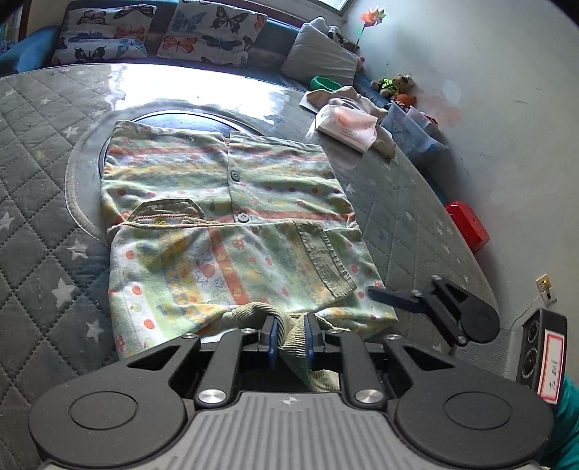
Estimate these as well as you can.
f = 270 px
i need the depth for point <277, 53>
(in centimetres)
It's 159.1cm away.

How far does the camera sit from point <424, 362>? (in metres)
Roughly 0.077m from the viewpoint.

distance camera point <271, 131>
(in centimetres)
Maybe 43.5cm.

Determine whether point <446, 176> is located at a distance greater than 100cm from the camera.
yes

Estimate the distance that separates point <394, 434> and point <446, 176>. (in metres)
1.953m or so.

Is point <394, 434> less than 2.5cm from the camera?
no

